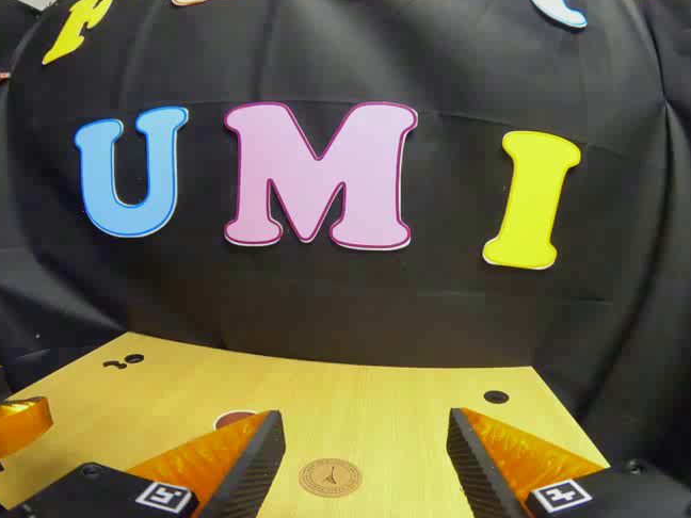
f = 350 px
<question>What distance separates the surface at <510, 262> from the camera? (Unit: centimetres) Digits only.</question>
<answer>62.5</answer>
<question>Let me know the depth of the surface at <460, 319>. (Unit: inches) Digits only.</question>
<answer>26.6</answer>
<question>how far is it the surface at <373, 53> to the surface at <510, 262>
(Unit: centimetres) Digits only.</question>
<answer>53.3</answer>
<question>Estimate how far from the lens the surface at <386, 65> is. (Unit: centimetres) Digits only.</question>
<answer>54.6</answer>
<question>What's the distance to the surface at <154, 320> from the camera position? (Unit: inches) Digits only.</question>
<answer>29.4</answer>
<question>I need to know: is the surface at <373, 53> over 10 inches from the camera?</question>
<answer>Yes.</answer>
